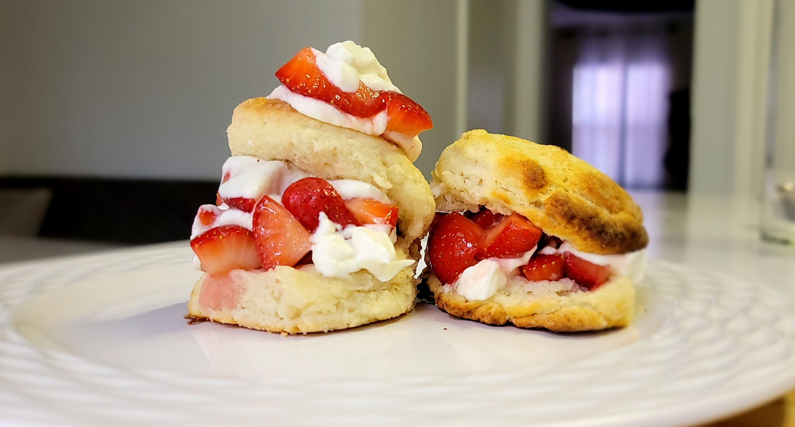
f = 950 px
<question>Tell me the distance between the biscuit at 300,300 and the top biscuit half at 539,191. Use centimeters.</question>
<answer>8 cm.</answer>
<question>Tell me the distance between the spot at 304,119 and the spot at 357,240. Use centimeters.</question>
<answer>4 cm.</answer>
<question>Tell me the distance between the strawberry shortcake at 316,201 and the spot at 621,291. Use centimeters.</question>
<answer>9 cm.</answer>
